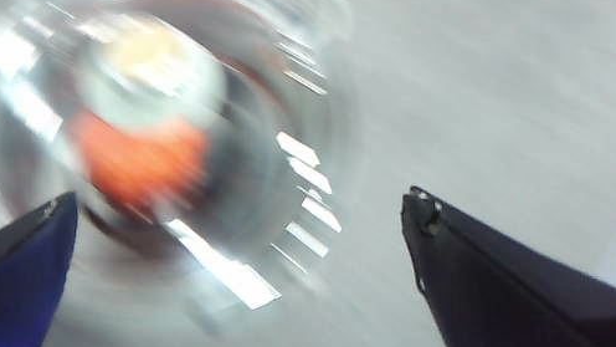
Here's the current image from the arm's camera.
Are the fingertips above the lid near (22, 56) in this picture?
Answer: no
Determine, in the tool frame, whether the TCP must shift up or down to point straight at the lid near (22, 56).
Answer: down
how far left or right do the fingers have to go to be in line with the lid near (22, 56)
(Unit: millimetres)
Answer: left 144
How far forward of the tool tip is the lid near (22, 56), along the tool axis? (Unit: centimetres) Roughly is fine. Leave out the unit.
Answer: 24
